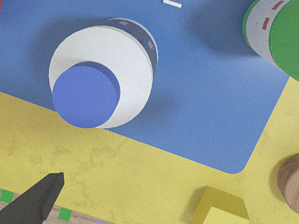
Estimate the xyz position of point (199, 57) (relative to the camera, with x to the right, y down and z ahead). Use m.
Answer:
(0.039, -0.043, 0.289)

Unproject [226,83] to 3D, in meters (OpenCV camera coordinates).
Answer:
(0.062, -0.023, 0.293)

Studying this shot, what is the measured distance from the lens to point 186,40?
0.28m

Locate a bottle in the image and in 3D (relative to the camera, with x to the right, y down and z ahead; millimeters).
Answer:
[104,73], at (-21, -17, 169)

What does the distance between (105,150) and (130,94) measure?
0.13m

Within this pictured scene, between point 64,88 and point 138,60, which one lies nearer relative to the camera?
point 64,88

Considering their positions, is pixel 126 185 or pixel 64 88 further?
pixel 126 185

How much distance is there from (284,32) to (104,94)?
0.302 ft

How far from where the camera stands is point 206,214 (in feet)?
0.96

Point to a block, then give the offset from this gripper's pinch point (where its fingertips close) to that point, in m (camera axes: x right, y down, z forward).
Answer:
(220,208), offset (0.042, 0.049, 0.137)

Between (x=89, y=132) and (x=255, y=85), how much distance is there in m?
0.14

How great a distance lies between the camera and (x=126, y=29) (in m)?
0.22

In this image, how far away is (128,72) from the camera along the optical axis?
0.19 m

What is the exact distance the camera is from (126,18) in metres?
0.28

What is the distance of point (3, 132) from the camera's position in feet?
1.05

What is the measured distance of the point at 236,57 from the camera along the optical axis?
0.941 feet

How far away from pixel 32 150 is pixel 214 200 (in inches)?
6.28

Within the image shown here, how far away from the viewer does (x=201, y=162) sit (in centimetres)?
31.5

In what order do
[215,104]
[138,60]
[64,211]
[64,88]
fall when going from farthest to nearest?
[64,211], [215,104], [138,60], [64,88]
